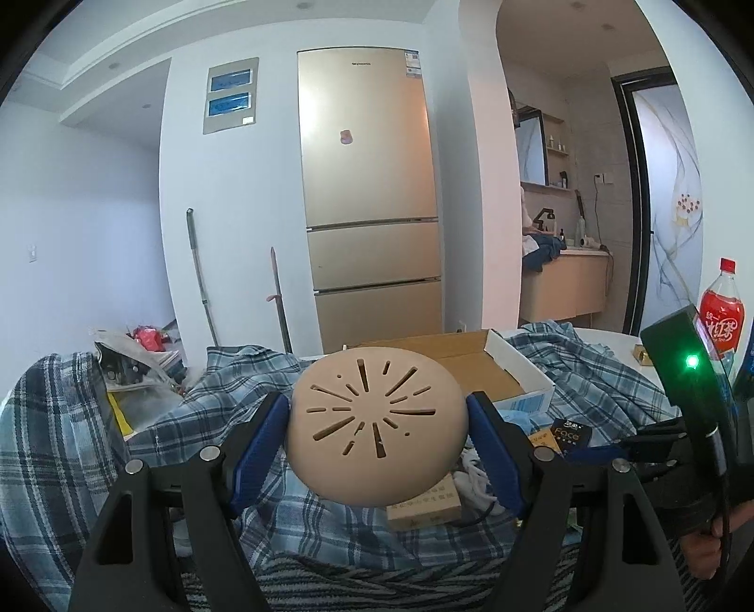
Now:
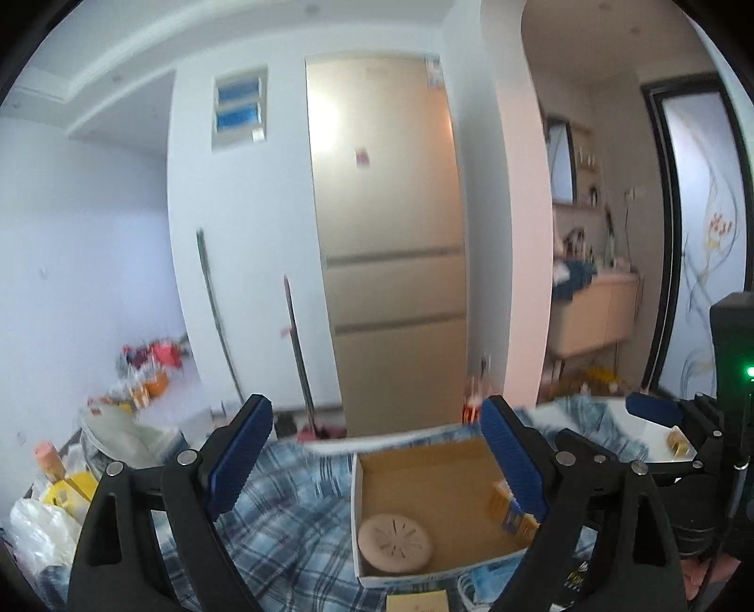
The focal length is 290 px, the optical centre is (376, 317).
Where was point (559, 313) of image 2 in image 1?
[529, 284]
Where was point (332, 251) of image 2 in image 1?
[316, 221]
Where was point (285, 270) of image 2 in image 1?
[272, 244]
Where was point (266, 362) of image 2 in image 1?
[250, 336]
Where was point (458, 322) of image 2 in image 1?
[433, 285]
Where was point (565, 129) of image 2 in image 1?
[538, 120]
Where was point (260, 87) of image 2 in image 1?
[251, 77]
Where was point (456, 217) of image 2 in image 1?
[430, 190]
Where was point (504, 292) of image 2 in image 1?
[476, 262]
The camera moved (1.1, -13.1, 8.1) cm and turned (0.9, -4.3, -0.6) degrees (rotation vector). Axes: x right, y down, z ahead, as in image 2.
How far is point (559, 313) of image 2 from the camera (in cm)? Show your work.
In image 1: (529, 284)
Lens distortion: too large to triangulate
Depth ≈ 125.2 cm
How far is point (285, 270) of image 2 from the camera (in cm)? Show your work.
In image 1: (272, 244)
Lens distortion: too large to triangulate
Depth ≈ 145.2 cm
